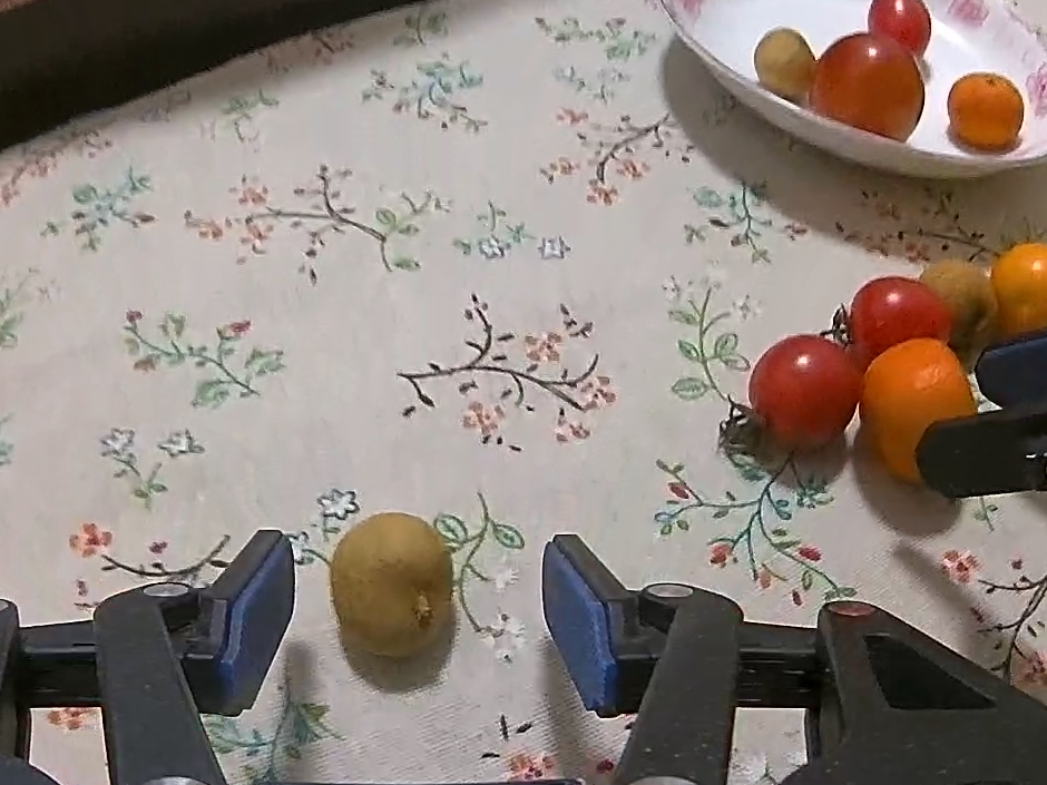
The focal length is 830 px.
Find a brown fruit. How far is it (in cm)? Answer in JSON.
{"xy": [391, 598], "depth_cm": 16.4}
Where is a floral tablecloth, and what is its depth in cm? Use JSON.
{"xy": [245, 298], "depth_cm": 24.9}
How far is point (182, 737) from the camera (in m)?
0.069
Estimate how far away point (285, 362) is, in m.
0.233
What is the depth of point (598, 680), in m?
0.107
